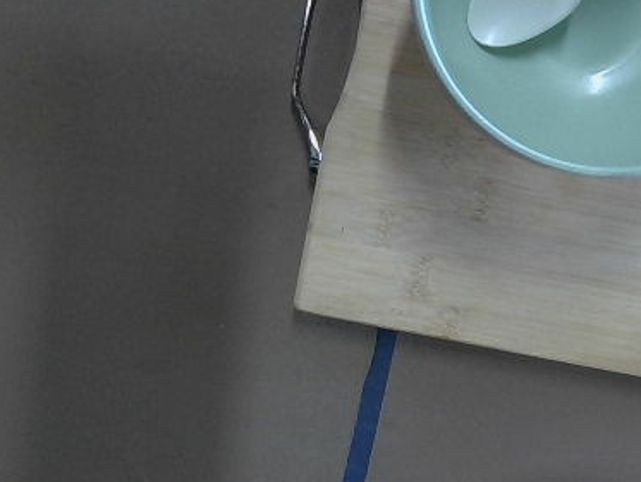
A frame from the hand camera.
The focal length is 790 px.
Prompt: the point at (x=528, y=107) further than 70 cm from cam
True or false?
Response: false

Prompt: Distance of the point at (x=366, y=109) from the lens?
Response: About 33.3 cm.

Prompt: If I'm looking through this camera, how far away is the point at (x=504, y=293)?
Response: About 34.2 cm from the camera.

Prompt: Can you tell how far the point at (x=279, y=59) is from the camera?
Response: 34.4 cm.

